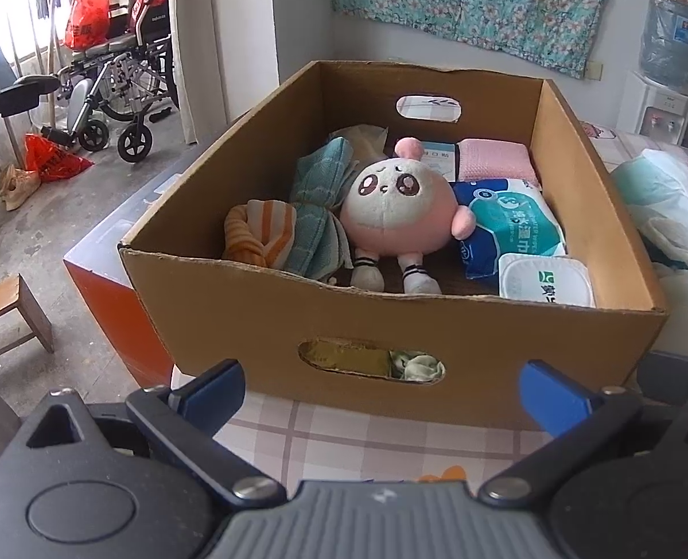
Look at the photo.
The spot at pixel (x=556, y=523) closer than the spot at pixel (x=669, y=87)?
yep

Point to any rolled cloths, then give the depth in centimetres.
(x=287, y=230), 30.9 centimeters

Please estimate how far the spot at pixel (x=295, y=436) lies from the cardboard box located at (x=395, y=325).
11.4 centimeters

